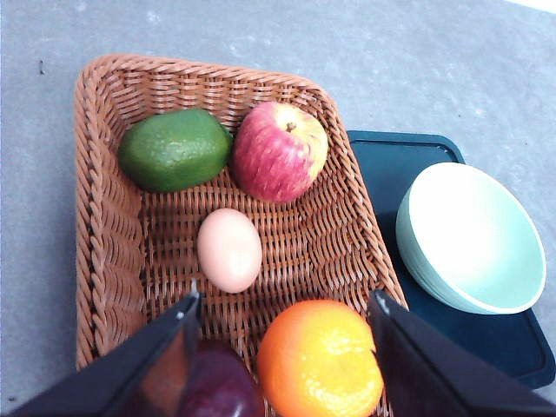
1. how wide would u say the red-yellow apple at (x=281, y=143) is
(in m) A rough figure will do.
0.07
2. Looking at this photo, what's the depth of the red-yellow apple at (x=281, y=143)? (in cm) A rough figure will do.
27
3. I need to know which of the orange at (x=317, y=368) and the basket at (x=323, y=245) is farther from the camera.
basket
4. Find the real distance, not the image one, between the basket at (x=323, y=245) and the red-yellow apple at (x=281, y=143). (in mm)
91
